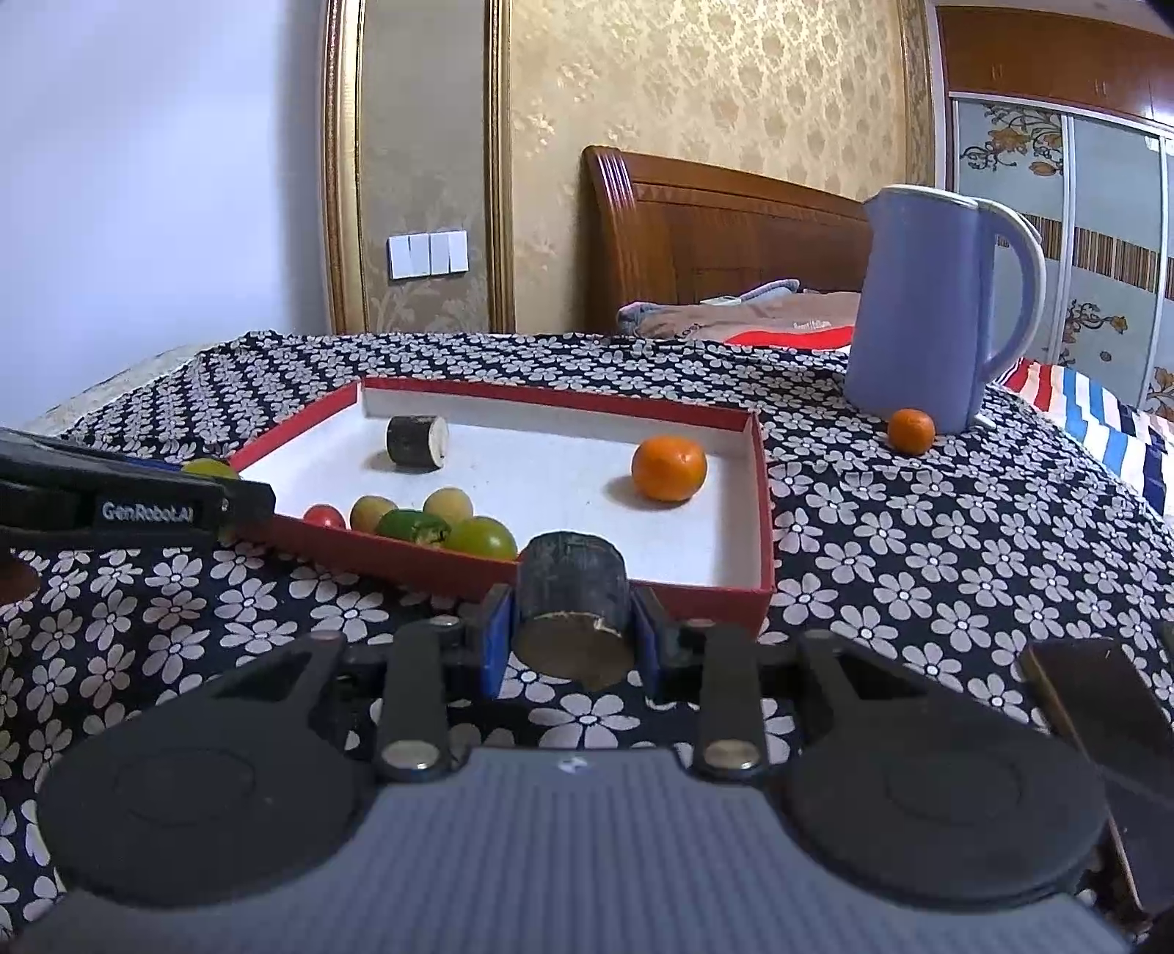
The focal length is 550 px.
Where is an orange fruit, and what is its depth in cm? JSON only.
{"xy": [670, 465], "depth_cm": 31.2}
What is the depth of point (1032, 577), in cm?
23.9
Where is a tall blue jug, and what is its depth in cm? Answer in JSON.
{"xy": [923, 349], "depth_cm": 43.0}
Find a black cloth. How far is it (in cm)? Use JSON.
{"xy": [976, 548], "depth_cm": 26.9}
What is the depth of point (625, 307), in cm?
125.7
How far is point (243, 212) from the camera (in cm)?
90.0
